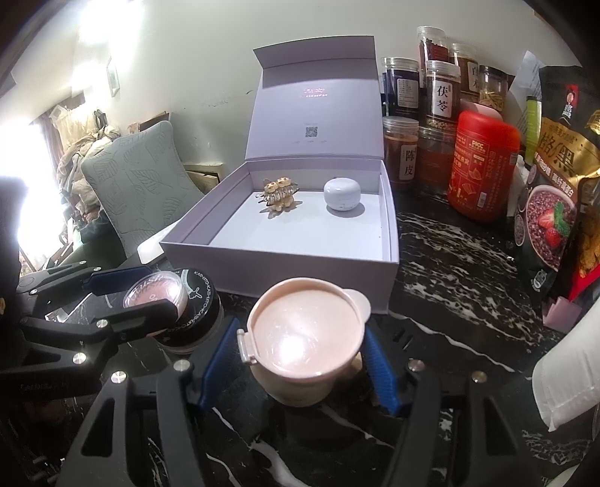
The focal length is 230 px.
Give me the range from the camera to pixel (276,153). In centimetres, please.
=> 34.1 cm
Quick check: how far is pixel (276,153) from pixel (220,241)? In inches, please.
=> 6.7 in
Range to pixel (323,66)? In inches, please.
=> 12.3 in
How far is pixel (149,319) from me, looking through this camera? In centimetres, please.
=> 10.8 cm
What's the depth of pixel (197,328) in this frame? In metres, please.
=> 0.142 m
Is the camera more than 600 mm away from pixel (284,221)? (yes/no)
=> no
